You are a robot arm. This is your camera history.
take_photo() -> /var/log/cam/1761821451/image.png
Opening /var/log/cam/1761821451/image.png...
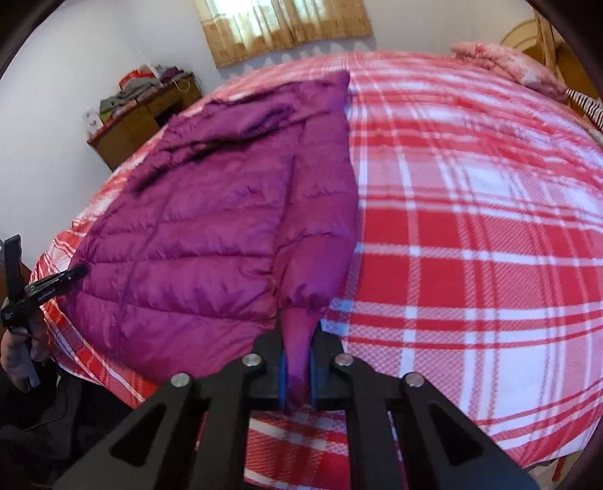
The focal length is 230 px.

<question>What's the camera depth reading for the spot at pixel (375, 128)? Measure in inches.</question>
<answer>9.6 inches</answer>
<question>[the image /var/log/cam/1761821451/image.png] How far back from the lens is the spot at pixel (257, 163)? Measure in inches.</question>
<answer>8.6 inches</answer>
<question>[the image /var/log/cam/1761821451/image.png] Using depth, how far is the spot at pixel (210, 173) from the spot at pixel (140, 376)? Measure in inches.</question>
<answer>8.3 inches</answer>
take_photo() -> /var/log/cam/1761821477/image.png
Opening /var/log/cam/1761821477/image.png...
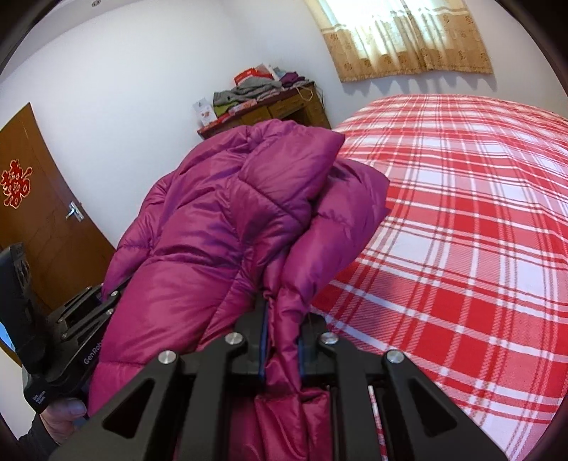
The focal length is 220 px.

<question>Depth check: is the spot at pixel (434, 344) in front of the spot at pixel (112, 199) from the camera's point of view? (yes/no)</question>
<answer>Yes</answer>
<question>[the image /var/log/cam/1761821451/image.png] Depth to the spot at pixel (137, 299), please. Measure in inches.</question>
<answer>6.3 inches</answer>
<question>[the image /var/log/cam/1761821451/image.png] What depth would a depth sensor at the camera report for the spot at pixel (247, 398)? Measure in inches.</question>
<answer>2.6 inches</answer>
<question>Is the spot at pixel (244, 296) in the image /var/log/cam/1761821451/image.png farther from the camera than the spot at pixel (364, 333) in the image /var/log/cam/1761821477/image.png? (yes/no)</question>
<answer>No</answer>
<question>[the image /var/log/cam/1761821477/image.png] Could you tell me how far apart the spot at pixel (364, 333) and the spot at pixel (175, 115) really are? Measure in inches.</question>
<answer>85.0 inches</answer>
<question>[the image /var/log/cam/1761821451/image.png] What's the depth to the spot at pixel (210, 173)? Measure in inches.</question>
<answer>9.2 inches</answer>
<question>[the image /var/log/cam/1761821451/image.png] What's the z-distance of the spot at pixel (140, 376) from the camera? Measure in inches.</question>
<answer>5.2 inches</answer>
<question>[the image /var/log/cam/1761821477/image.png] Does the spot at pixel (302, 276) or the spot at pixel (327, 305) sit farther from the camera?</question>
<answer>The spot at pixel (327, 305)</answer>
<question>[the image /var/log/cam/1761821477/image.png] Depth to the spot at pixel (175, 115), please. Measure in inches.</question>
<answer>63.8 inches</answer>
